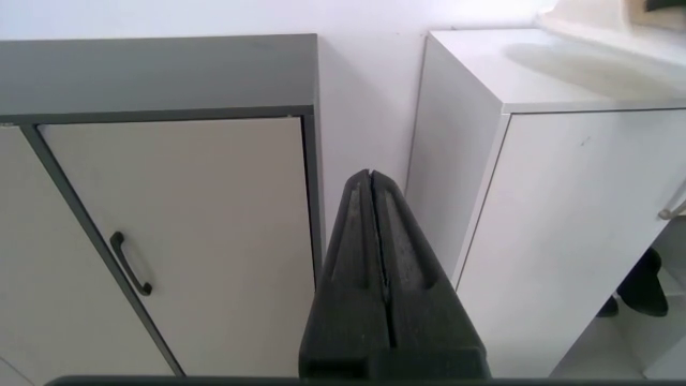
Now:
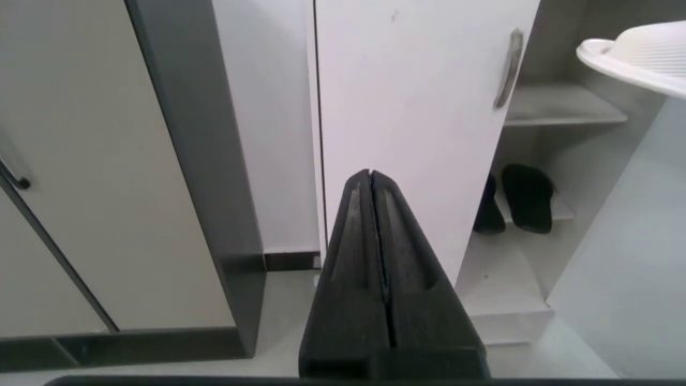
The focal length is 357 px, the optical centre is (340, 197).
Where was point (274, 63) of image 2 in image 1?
[376, 132]
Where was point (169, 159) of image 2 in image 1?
[311, 270]
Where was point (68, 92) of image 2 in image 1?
[222, 217]
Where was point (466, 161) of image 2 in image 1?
[609, 262]
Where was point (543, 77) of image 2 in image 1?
hidden
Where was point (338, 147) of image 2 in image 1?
[488, 257]
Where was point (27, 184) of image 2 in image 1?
[149, 290]
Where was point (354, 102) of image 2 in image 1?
[520, 220]
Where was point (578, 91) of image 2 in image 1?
out of view
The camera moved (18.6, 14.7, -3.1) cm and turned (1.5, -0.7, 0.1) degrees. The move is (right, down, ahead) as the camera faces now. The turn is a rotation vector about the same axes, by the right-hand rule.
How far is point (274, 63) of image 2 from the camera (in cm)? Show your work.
In image 1: (376, 132)
Lens distortion: small
With the camera's turn undone = (376, 132) rotated by (-1.5, 0.7, -0.1) degrees = (380, 141)
Shift in x = 380 - 274 = 106 px
Pixels from centre = 380 - 340 = 40 px
Depth = (focal length · move right - pixels from centre · move ahead) / shift = (357 · 18.6 - 40 · (-3.1)) / 106 = (6640.2 - (-124)) / 106 = 6764.2 / 106 = 63.8 cm
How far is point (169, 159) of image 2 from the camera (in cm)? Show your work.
In image 1: (311, 270)
Lens distortion: small
With the camera's turn undone = (311, 270) rotated by (-1.5, 0.7, -0.1) degrees = (315, 280)
Shift in x = 315 - 169 = 146 px
Pixels from centre = 315 - 340 = -25 px
Depth = (focal length · move right - pixels from centre · move ahead) / shift = (357 · 18.6 - (-25) · (-3.1)) / 146 = (6640.2 - 77.5) / 146 = 6562.7 / 146 = 44.9 cm
